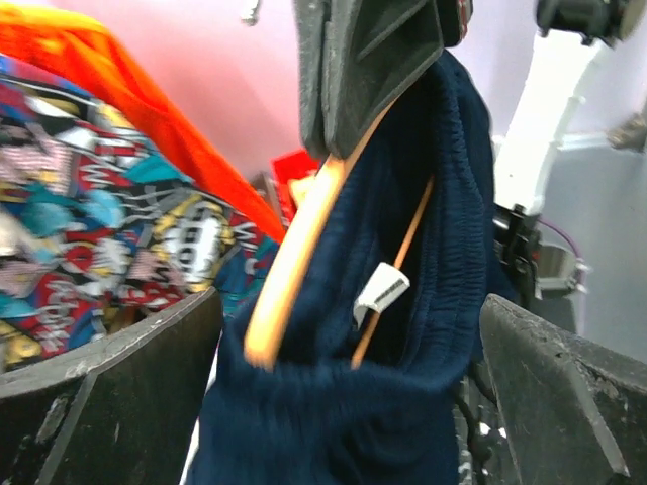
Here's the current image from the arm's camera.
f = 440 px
Out of point (131, 465) and point (621, 449), which one is the farther away?

Point (131, 465)

Looking at this photo, what's the depth of point (585, 98)? In inches, please.

Approximately 27 inches

Which one is closer up, point (197, 143) or point (387, 119)?

Point (387, 119)

which of point (61, 285) and point (503, 376) does the camera see from farther away

Point (61, 285)

distance point (197, 143) and point (387, 119)
In inches, please.

Approximately 17 inches

